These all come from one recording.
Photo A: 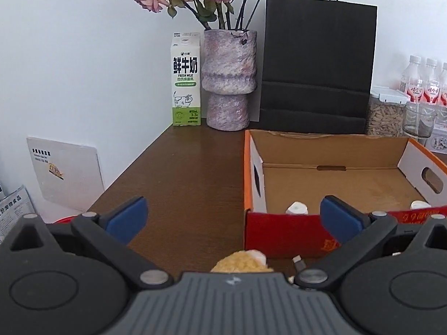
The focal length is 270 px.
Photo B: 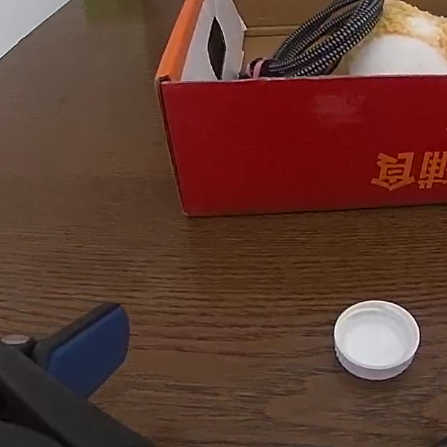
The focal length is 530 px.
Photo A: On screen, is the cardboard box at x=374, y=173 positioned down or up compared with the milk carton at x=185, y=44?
down
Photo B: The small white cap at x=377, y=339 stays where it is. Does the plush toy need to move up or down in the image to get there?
down
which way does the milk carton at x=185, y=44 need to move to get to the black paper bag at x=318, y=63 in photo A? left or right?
right
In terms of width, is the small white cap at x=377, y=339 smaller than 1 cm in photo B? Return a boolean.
false
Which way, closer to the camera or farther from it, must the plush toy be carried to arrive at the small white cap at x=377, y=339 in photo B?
closer
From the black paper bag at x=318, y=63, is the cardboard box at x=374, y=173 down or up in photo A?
down
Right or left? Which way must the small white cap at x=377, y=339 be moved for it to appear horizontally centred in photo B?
left
